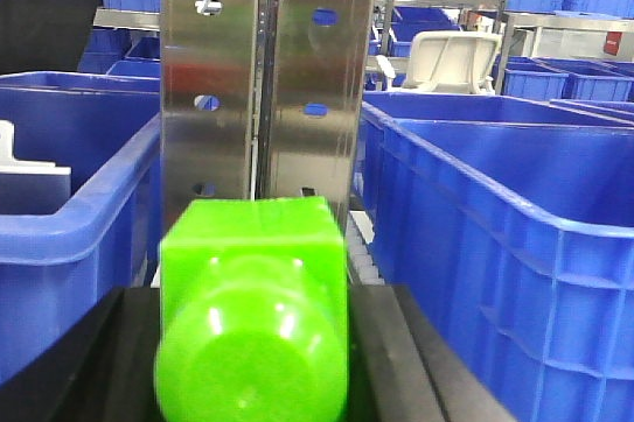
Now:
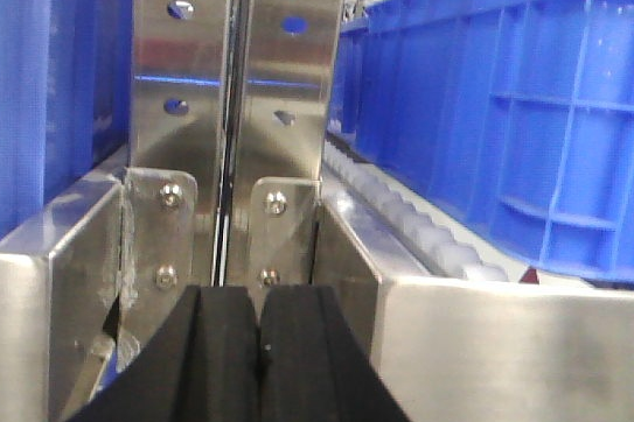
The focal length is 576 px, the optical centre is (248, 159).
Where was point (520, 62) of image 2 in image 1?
[502, 297]
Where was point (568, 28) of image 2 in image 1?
[538, 297]
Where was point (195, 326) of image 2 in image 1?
on the gripper
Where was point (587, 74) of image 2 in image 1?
[555, 337]
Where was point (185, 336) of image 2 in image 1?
on the gripper
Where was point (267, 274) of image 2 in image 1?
out of view
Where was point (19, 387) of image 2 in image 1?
out of view
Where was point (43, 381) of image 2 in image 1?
out of view
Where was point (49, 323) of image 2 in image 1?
out of view
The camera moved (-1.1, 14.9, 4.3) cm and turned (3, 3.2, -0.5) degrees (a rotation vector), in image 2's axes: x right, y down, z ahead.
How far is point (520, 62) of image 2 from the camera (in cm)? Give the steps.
Same point in image 1: (502, 297)
Lens distortion: small
With the camera's turn undone = (502, 297) rotated by (-3, -3.2, 0.5) degrees = (466, 328)
Parallax in y = 328 - 62 = 266 px
Pixels from centre = 328 - 159 = 169 px
Depth = (focal length * move down - pixels from centre * move ahead) / parallax = (576 * 14.9 - 169 * 4.3) / 266 = (8582.4 - 726.7) / 266 = 7855.7 / 266 = 29.5 cm
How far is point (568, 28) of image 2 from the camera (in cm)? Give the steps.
Same point in image 1: (538, 297)
Lens distortion: small
With the camera's turn undone = (538, 297) rotated by (-3, -3.2, 0.5) degrees = (501, 328)
Parallax in y = 328 - 28 = 300 px
Pixels from centre = 328 - 159 = 169 px
Depth = (focal length * move down - pixels from centre * move ahead) / parallax = (576 * 14.9 - 169 * 4.3) / 300 = (8582.4 - 726.7) / 300 = 7855.7 / 300 = 26.2 cm
